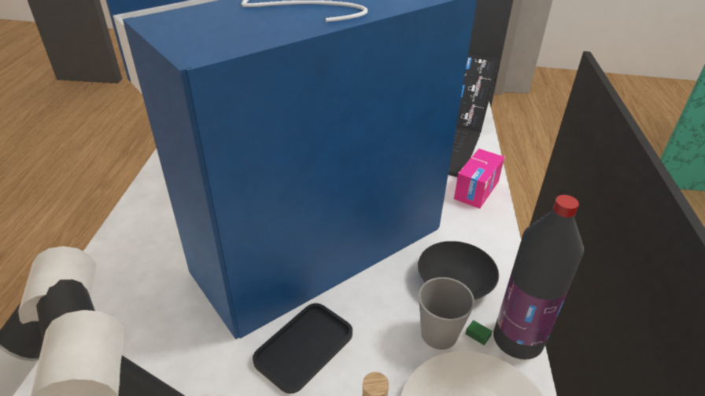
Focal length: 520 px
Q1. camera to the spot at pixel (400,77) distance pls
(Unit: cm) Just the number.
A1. 80.8

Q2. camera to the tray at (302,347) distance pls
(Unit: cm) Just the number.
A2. 88.7

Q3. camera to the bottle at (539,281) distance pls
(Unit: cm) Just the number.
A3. 76.4

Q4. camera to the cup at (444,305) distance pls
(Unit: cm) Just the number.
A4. 91.9

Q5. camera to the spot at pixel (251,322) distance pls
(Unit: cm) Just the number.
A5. 89.8

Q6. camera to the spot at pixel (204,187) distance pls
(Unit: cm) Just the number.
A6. 69.2

